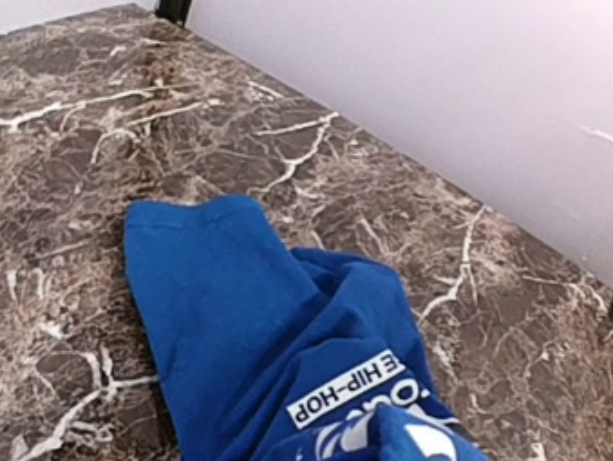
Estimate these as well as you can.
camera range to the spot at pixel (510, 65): 0.57 m
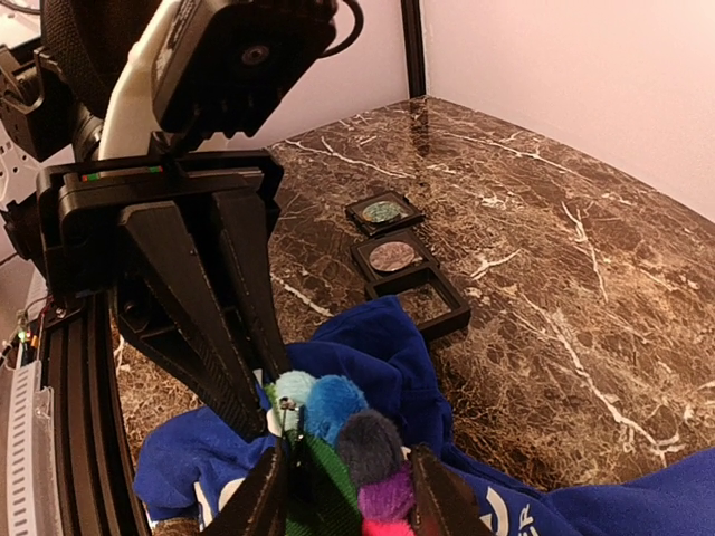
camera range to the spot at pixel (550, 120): 0.56 m
